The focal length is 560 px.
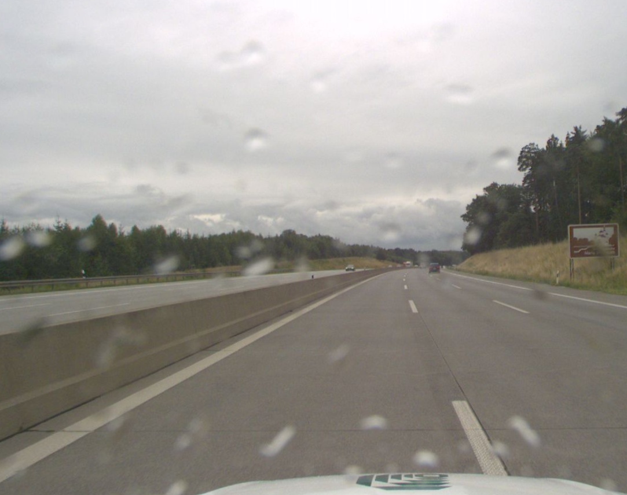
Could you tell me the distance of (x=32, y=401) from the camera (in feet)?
19.2

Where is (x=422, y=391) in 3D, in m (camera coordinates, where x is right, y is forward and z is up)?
(1.34, 6.51, -1.69)

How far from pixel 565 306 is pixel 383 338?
9.90 meters

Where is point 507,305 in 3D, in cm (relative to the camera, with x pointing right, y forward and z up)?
(706, 1932, -206)

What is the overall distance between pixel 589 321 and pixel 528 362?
6602 mm

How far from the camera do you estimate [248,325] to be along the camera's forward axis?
13.7 meters

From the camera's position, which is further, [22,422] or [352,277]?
[352,277]

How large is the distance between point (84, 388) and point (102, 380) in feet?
1.25

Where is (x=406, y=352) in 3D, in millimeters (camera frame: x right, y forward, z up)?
(1662, 9515, -1802)

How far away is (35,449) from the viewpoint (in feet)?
16.5

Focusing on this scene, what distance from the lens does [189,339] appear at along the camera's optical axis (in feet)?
32.9

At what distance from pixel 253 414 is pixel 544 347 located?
600cm

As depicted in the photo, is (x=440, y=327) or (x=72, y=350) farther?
(x=440, y=327)

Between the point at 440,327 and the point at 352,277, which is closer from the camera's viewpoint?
the point at 440,327

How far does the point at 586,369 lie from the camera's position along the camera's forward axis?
7474 mm

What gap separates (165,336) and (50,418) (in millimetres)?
3267

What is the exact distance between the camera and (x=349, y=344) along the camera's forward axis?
1065 cm

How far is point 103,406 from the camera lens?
254 inches

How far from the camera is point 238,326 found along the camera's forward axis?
1296 cm

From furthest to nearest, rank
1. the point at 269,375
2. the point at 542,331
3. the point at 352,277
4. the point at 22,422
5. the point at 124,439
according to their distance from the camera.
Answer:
the point at 352,277 > the point at 542,331 > the point at 269,375 > the point at 22,422 > the point at 124,439

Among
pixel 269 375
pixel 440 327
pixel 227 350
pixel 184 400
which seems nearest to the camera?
pixel 184 400

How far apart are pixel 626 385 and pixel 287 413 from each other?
412cm

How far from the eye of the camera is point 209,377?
7784mm
